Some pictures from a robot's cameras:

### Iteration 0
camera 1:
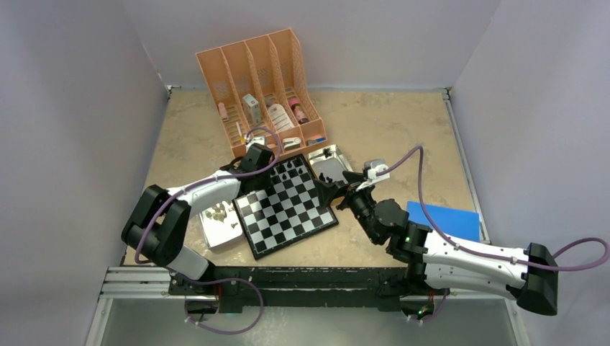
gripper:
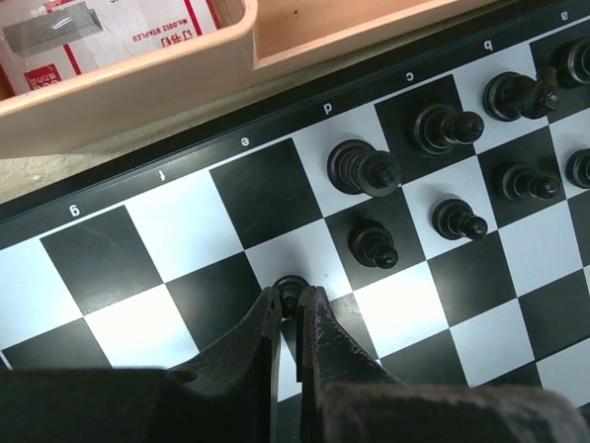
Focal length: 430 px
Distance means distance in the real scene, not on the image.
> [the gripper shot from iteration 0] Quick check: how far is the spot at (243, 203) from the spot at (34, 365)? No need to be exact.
10 cm

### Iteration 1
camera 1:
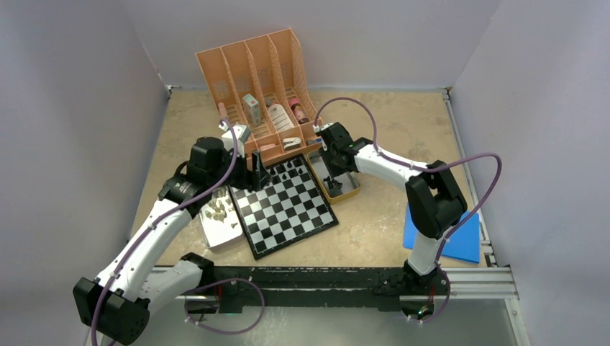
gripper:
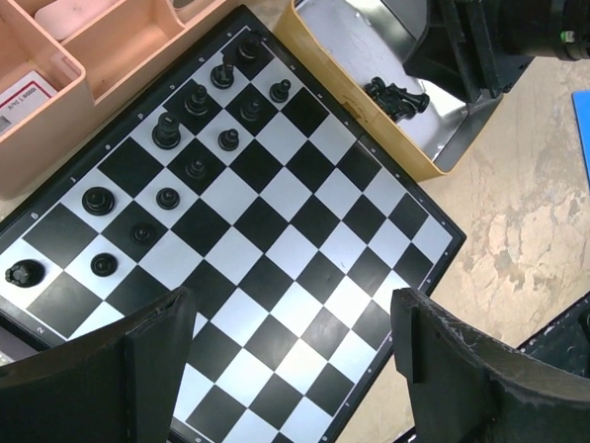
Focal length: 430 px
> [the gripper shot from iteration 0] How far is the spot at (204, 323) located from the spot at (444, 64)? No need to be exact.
13 cm
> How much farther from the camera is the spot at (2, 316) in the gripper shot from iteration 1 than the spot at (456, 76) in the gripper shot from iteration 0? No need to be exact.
12 cm

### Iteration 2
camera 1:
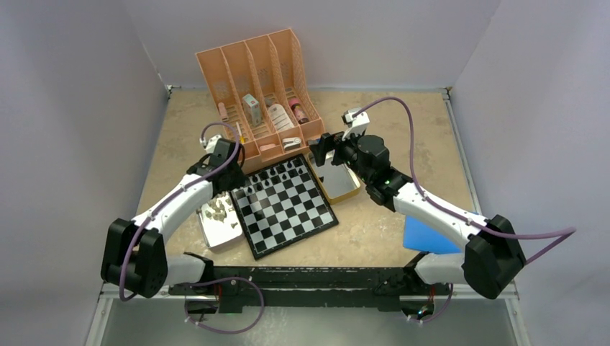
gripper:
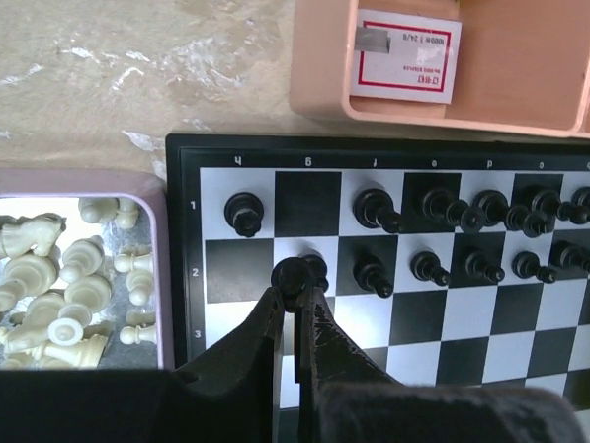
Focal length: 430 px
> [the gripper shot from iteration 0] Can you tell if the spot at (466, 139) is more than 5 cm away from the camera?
Yes
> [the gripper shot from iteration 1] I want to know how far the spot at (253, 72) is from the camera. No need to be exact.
34 cm
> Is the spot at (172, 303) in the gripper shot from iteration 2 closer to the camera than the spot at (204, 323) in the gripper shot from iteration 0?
No
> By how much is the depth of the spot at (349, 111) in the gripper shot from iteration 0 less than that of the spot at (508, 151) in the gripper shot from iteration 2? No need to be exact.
6 cm
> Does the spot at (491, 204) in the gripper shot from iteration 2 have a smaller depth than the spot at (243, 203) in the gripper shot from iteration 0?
No
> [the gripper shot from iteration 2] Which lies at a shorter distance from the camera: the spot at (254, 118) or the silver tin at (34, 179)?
The silver tin at (34, 179)
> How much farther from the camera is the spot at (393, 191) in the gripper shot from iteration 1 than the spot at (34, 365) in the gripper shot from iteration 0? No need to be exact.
21 cm
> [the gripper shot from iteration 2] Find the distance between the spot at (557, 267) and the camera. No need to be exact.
24 cm
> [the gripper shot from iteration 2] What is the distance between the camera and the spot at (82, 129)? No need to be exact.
19 cm
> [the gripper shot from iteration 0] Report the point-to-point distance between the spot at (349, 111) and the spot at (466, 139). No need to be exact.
4 cm
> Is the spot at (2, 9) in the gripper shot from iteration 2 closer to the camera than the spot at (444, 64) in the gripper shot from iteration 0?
No
